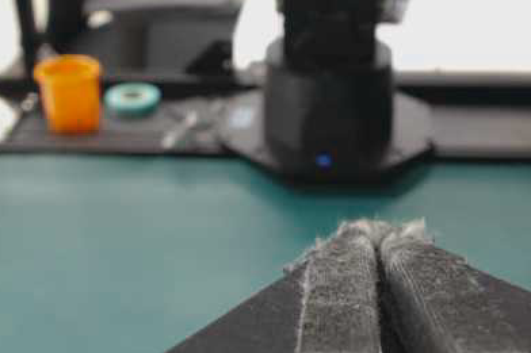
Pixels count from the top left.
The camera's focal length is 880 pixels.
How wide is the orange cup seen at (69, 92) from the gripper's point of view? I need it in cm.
5.9 cm.
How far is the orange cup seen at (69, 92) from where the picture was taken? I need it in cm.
85.8 cm.
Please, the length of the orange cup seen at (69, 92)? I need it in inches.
3.2 in.
